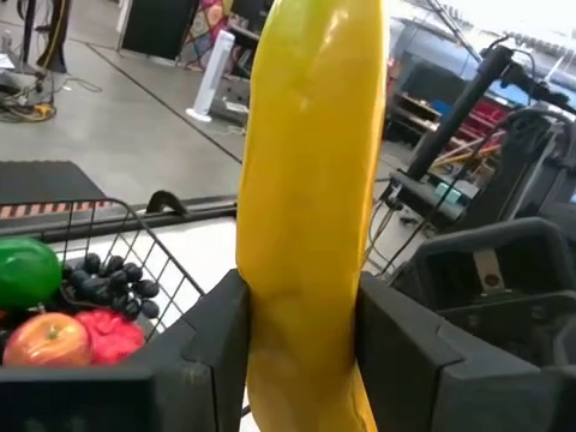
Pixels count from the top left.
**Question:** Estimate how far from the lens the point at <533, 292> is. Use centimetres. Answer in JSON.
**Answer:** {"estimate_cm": 17.7}

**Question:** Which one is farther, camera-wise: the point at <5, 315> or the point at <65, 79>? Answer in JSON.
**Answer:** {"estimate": "point at <65, 79>"}

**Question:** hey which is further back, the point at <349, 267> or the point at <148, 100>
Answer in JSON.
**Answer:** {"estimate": "point at <148, 100>"}

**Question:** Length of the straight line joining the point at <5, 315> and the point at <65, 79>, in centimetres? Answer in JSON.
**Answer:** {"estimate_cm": 361.8}

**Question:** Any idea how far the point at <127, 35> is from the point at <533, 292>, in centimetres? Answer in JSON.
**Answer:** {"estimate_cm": 494.2}

